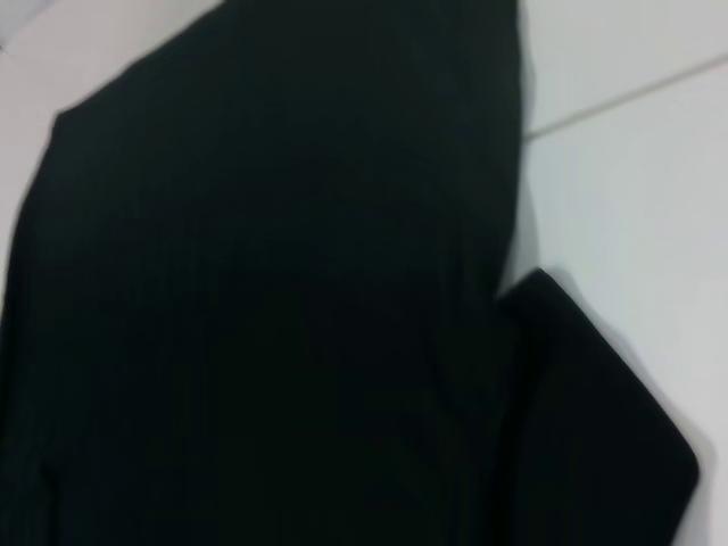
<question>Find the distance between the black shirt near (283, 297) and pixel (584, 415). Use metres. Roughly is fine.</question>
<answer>About 0.20 metres</answer>
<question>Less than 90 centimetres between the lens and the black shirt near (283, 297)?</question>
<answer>Yes</answer>
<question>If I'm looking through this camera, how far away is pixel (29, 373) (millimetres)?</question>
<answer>About 547 millimetres</answer>
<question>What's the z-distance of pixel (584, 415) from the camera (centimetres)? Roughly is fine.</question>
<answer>About 27 centimetres</answer>
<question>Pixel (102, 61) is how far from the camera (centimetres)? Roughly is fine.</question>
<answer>About 77 centimetres</answer>
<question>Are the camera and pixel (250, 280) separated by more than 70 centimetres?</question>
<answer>No</answer>
